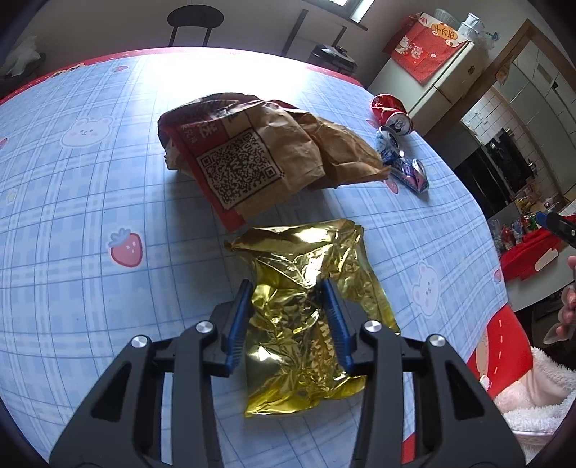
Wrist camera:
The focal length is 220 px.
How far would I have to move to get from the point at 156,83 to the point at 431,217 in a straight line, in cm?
approx 42.7 centimeters

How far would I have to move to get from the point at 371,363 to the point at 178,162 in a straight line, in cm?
approx 13.6 centimeters

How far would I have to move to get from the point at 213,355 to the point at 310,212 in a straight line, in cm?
approx 14.6 centimeters

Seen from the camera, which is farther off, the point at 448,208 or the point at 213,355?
The point at 448,208 is more distant.

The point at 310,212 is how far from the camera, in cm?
19.0 centimeters, roughly.

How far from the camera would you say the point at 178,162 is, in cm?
The camera is 11.4 centimeters from the point at 178,162.

